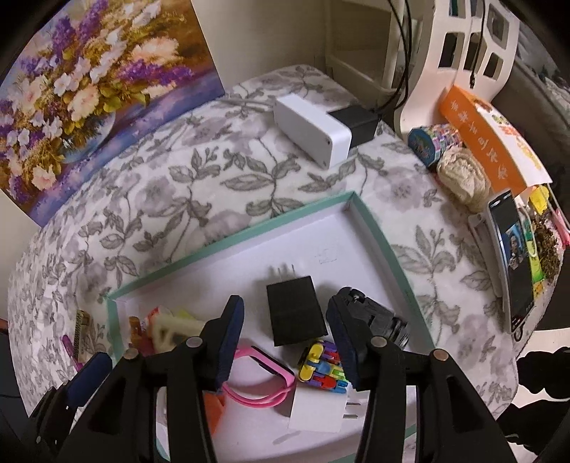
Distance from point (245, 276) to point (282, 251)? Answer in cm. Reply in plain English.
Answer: I'd say 4.3cm.
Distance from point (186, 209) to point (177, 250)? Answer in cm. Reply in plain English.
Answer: I'd say 5.2cm.
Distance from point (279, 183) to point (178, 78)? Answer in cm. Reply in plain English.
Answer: I'd say 28.1cm.
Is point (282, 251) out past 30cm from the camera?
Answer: no
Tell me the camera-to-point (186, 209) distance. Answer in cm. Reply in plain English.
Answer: 24.5cm from the camera.
